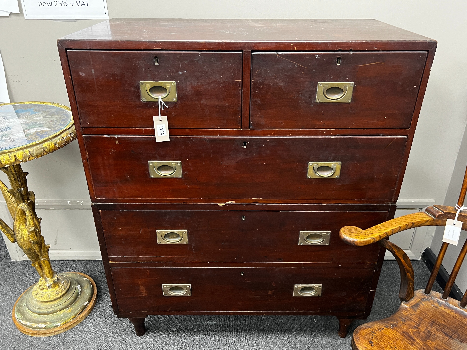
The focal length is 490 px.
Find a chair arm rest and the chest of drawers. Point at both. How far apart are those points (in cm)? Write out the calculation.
Chair arm rest: pixel (386, 228), depth ≈ 120.2 cm
Chest of drawers: pixel (243, 159), depth ≈ 127.1 cm
Offset in the image plane ≈ 39.3 cm
Depth offset = 127.1 − 120.2 = 6.9 cm
Straight-line distance = √(offset in the image plane² + depth offset²) = √(39.3² + 6.9²) = 39.9 cm
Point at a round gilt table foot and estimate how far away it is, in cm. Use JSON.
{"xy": [54, 304], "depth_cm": 170.6}
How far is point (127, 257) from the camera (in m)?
1.429
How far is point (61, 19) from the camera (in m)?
1.559
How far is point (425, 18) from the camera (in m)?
1.547
